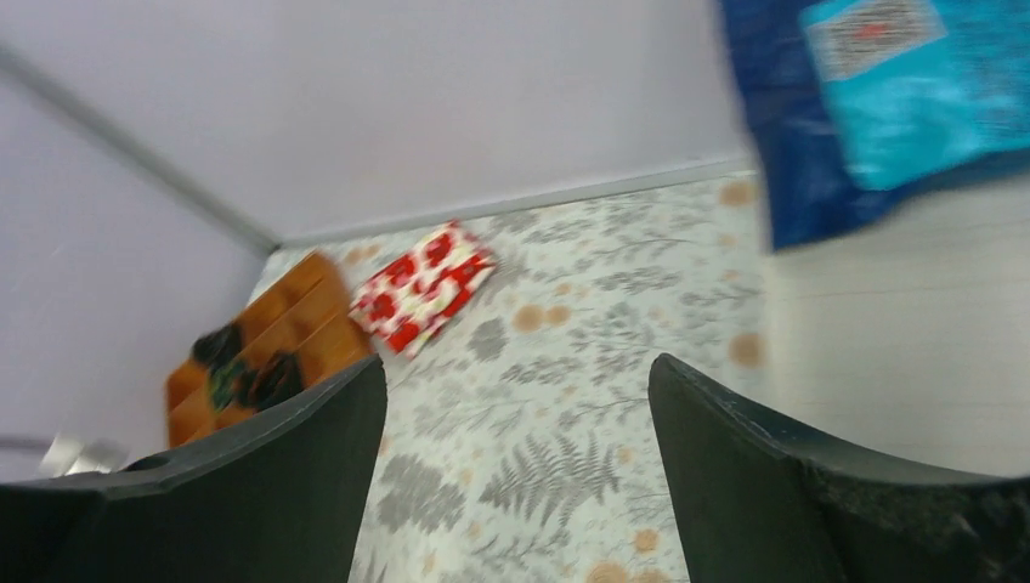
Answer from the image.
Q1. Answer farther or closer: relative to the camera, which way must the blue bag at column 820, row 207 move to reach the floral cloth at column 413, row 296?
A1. farther

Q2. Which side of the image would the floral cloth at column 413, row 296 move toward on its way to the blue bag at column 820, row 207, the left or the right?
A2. right

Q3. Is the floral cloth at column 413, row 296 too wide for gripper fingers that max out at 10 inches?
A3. no

